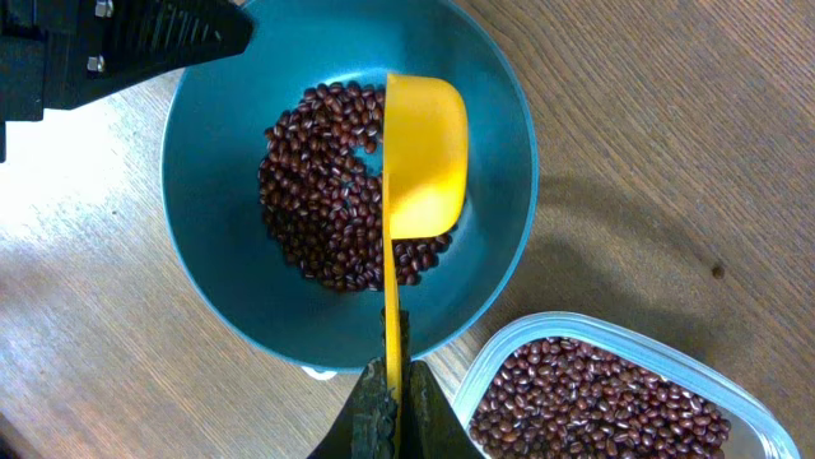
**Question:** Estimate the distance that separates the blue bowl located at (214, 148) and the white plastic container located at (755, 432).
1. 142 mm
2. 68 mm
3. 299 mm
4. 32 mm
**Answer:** 3

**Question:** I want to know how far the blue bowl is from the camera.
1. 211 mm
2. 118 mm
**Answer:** 1

